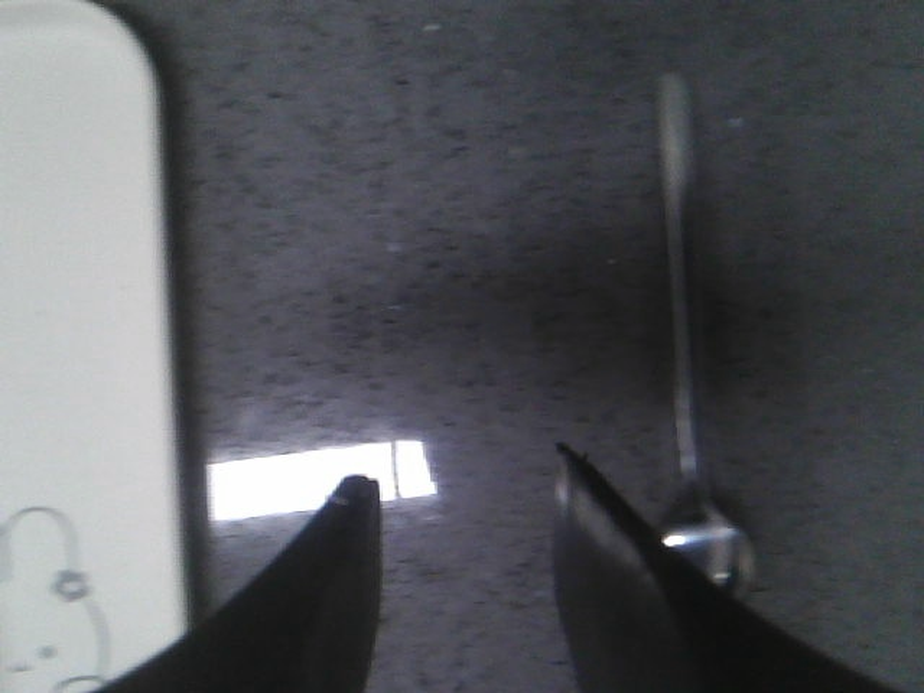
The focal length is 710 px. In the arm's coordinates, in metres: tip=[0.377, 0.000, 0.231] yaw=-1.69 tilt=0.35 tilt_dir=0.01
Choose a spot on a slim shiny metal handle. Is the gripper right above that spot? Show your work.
Slim shiny metal handle: at (674, 94)
Where the gripper would land: (489, 422)
Gap right in the image ≈ 0.062 m
Gap up in the image ≈ 0.104 m
Image right, in the arm's axes = (cos(yaw), sin(yaw)) = (cos(-1.69), sin(-1.69)) = (-0.119, -0.993)
Image up, in the arm's axes = (-sin(yaw), cos(yaw)) = (0.993, -0.119)
Move = gap right * image right + gap up * image up = 0.062 * (-0.119, -0.993) + 0.104 * (0.993, -0.119) = (0.096, -0.074) m
Target = tip + move = (0.377, 0.000) + (0.096, -0.074) = (0.473, -0.074) m
Distance to move = sqrt(0.096^2 + (-0.074)^2) = 0.121 m
Lined up (within 0.02 m)? 0.121 >= 0.02, so no
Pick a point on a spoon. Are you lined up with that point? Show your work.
Spoon: at (700, 533)
Where the gripper would land: (489, 422)
Gap right in the image ≈ 0.069 m
Gap up in the image ≈ -0.038 m
Image right, in the arm's axes = (cos(yaw), sin(yaw)) = (cos(-1.69), sin(-1.69)) = (-0.119, -0.993)
Image up, in the arm's axes = (-sin(yaw), cos(yaw)) = (0.993, -0.119)
Move = gap right * image right + gap up * image up = 0.069 * (-0.119, -0.993) + (-0.038) * (0.993, -0.119) = (-0.046, -0.064) m
Target = tip + move = (0.377, 0.000) + (-0.046, -0.064) = (0.331, -0.064) m
Distance to move = sqrt((-0.046)^2 + (-0.064)^2) = 0.079 m
Lined up (within 0.02 m)? 0.079 >= 0.02, so no
